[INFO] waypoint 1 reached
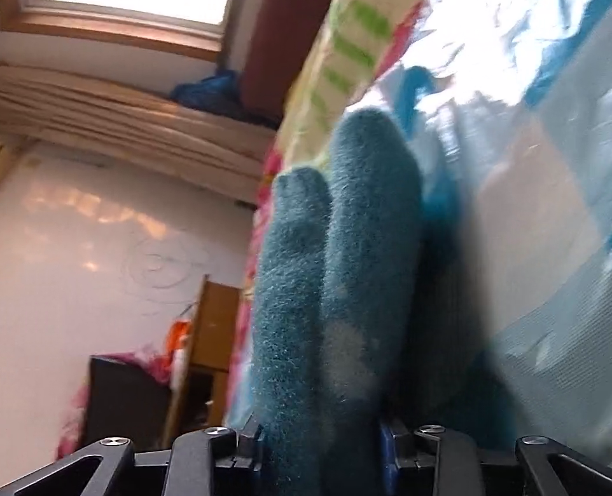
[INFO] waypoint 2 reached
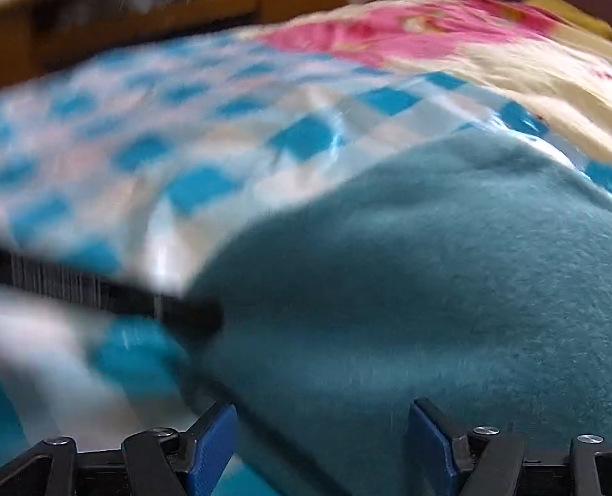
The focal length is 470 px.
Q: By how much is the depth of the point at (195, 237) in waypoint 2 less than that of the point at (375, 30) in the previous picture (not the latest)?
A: 12.2 cm.
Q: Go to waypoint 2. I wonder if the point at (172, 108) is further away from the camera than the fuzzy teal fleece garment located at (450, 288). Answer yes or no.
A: Yes.
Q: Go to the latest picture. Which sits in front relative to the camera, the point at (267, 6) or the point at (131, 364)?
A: The point at (131, 364).
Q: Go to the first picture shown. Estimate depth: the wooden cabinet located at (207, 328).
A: 164.6 cm.
